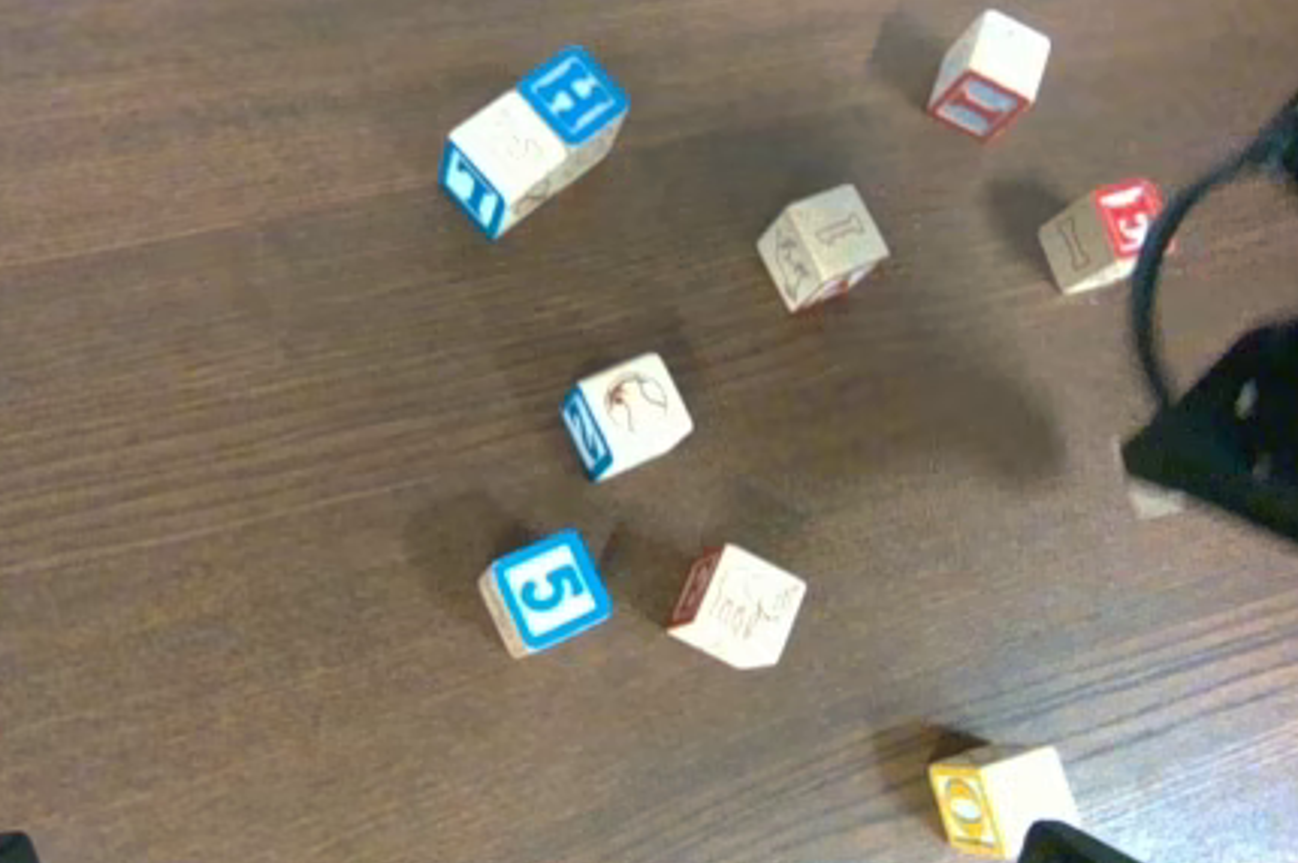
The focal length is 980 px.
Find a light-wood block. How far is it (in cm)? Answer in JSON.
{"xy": [1000, 786], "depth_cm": 32.3}
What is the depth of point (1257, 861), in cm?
37.1
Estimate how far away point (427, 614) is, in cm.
32.9
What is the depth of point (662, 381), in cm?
32.8
